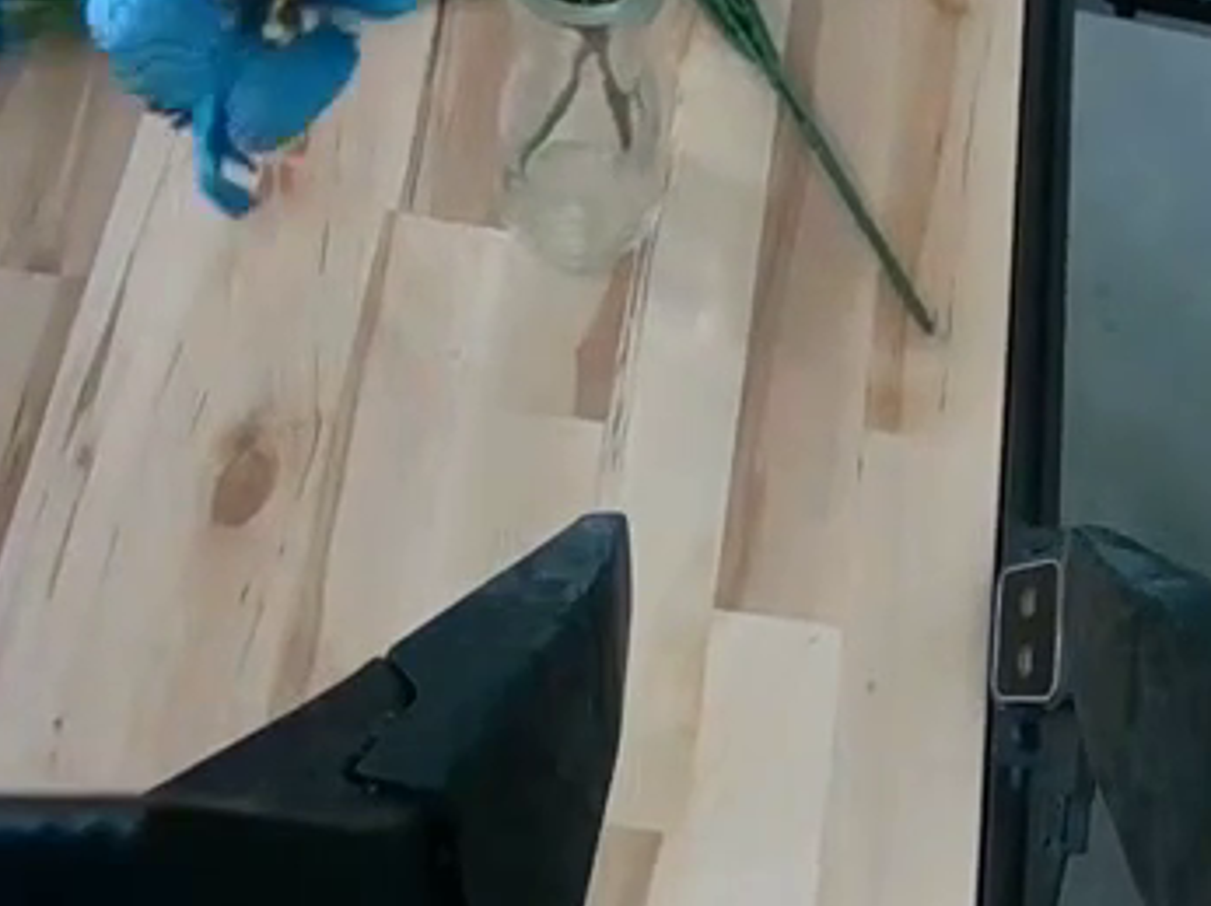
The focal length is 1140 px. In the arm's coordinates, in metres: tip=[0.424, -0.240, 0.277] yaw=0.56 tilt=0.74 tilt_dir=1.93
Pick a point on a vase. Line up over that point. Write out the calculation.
Vase: at (600, 159)
Going straight down, the gripper lands at: (644, 749)
Gap right in the image ≈ -0.026 m
Gap up in the image ≈ 0.204 m
Image right, in the arm's axes = (cos(yaw), sin(yaw)) = (cos(0.56), sin(0.56)) = (0.847, 0.531)
Image up, in the arm's axes = (-sin(yaw), cos(yaw)) = (-0.531, 0.847)
Move = gap right × image right + gap up × image up = -0.026 × (0.847, 0.531) + 0.204 × (-0.531, 0.847) = (-0.130, 0.159) m
Target = tip + move = (0.424, -0.240) + (-0.130, 0.159) = (0.294, -0.081) m
Length of the move = √((-0.130)² + 0.159²) = 0.205 m
Lined up already (within 0.02 m)? 0.205 ≥ 0.02, so no
